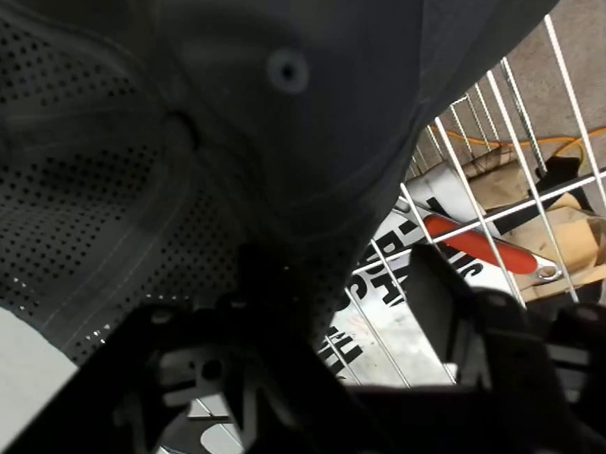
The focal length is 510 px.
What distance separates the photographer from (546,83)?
1.217 m

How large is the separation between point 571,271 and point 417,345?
203mm

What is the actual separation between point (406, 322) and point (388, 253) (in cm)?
10.2

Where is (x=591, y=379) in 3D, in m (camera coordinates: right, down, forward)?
(0.064, 0.035, 0.123)

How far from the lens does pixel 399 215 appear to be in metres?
0.591

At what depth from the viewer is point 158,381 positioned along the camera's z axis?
0.348 ft

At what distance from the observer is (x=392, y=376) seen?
0.698 meters

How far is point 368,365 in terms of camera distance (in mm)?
690

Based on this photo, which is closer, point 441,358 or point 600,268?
point 441,358

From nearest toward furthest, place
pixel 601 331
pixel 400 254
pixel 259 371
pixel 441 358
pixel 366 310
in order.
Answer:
pixel 259 371 → pixel 601 331 → pixel 441 358 → pixel 400 254 → pixel 366 310

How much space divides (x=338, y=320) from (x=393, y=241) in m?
0.123

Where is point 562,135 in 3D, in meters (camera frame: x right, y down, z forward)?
(0.598, -0.213, 1.263)

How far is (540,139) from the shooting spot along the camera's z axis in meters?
1.269

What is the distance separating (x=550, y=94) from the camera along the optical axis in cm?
122.8

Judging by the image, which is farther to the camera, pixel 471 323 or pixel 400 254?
pixel 400 254

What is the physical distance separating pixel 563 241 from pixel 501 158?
0.439ft

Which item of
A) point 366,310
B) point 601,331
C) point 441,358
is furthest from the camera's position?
point 366,310

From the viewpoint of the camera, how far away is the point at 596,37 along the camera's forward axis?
117.4 cm

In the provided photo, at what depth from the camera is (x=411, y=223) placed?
1.940ft

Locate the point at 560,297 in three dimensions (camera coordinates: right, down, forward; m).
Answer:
(0.312, 0.087, 0.662)

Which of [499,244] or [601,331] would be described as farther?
[499,244]

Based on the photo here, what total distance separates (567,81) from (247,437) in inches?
9.07

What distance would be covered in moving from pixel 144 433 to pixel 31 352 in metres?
0.643
